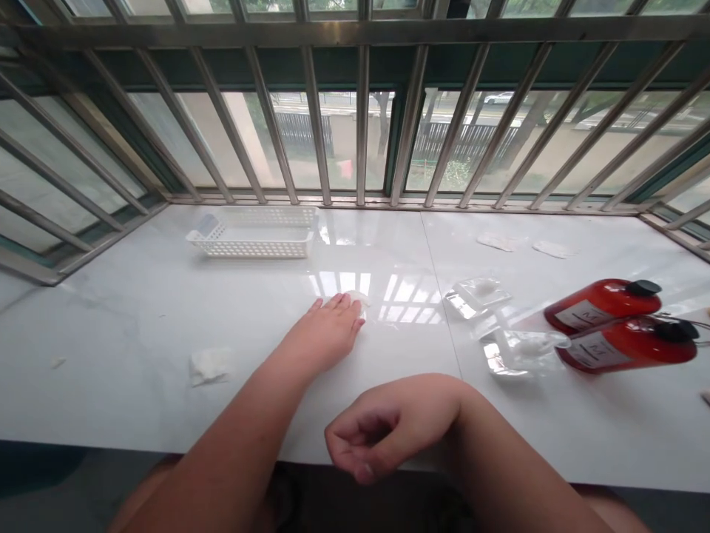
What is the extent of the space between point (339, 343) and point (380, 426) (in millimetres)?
114

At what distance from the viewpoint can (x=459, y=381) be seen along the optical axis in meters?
0.26

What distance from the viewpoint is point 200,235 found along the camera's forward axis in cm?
50.4

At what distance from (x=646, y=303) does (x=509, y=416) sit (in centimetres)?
26.5

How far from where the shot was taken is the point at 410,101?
43.7 cm

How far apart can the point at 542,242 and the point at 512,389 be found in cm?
45.8

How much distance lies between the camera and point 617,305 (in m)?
0.31

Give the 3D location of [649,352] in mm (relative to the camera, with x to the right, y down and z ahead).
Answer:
(340, 131, 264)

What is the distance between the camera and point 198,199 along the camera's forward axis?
69.2 cm

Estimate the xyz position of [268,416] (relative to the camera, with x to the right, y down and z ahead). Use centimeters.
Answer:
(-8.9, 20.4, 23.9)

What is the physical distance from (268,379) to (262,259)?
13.49 inches

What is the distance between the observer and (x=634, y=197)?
63.9cm

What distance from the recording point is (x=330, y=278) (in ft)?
3.54

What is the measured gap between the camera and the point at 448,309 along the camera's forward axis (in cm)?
42.5

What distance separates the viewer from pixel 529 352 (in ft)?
1.01

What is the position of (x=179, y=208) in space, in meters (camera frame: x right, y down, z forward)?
(-0.532, -0.229, 0.686)
